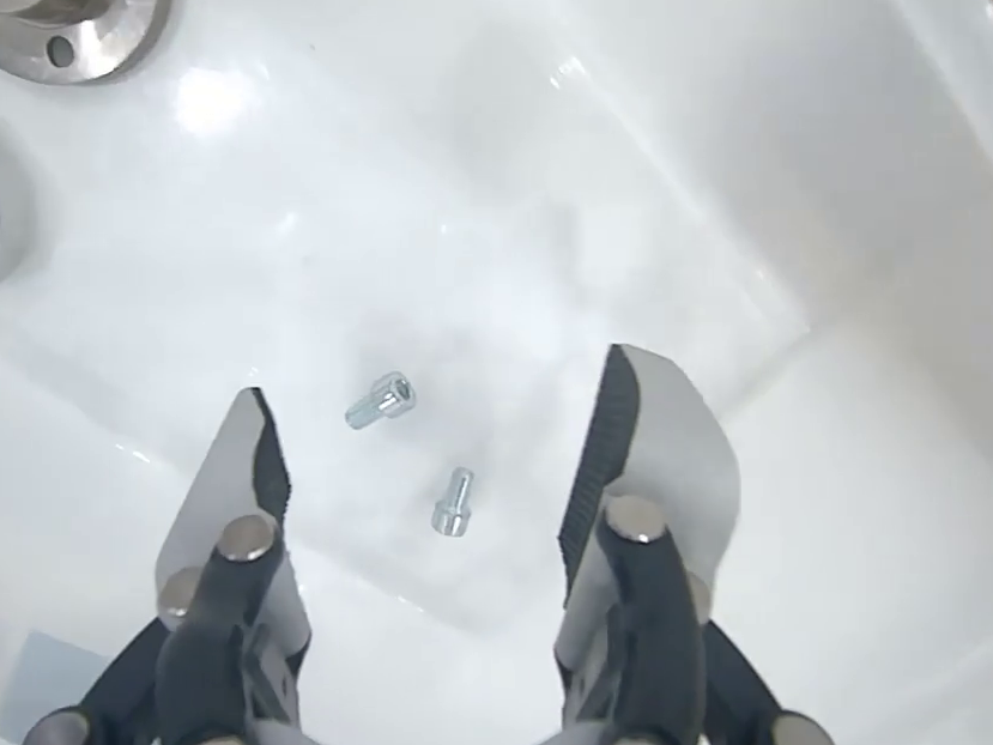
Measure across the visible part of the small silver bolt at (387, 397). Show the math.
Physical size ≈ 2.4 cm
Endpoints: (346, 418), (411, 386)
Apparent size = √((411 - 346)² + (418 - 386)²) = 72 px
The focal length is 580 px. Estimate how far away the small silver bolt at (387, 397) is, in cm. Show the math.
Depth = focal length · physical size / apparent size = 580 · 2.4 / 72 = 19.3 cm
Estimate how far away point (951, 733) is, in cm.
29.2
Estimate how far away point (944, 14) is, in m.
0.142
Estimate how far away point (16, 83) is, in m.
0.143
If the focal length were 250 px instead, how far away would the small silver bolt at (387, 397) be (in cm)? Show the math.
Depth = focal length · physical size / apparent size = 250 · 2.4 / 72 = 8.3 cm
